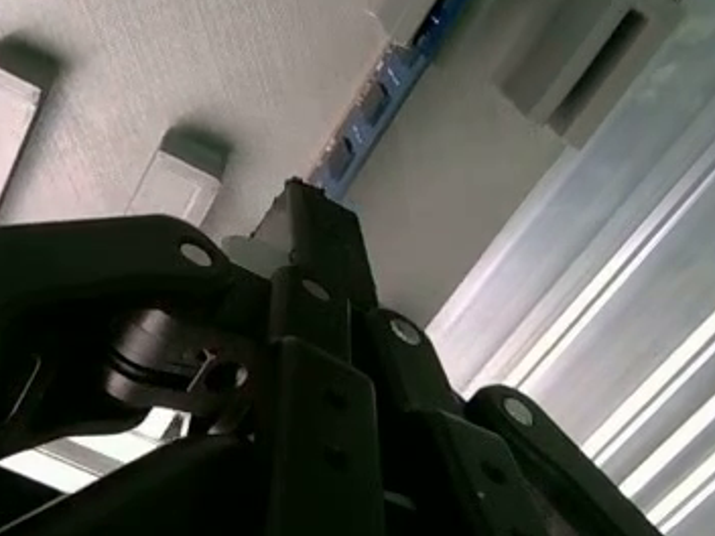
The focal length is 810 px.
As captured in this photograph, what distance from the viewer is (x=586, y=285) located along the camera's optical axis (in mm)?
238

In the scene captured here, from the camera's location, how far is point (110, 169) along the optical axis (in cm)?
20.1

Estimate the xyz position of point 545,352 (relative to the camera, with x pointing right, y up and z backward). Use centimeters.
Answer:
(5.5, -2.5, -24.8)

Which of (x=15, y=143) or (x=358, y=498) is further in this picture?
(x=15, y=143)

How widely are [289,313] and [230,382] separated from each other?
0.01 meters

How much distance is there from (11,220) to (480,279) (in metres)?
0.13

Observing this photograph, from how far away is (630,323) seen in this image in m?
0.25

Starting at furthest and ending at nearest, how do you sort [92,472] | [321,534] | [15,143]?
[92,472]
[15,143]
[321,534]

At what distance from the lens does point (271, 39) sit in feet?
0.63

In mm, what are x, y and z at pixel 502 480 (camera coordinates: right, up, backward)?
(17, -26, -99)

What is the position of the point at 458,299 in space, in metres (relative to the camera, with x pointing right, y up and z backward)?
(0.028, -0.009, -0.236)

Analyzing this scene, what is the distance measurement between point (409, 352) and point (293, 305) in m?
0.02

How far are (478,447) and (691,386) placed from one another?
178 millimetres

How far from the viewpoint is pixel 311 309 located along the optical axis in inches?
4.64

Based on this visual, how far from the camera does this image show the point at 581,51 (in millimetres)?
176

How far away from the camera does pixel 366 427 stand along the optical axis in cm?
9.6

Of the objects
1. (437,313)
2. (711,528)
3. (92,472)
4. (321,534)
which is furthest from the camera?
(711,528)

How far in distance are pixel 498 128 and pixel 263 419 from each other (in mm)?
134

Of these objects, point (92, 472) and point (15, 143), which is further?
point (92, 472)

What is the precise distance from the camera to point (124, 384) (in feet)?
0.35

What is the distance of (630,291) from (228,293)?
157 mm

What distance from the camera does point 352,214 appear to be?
0.16 m

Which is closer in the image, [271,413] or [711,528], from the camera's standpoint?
[271,413]
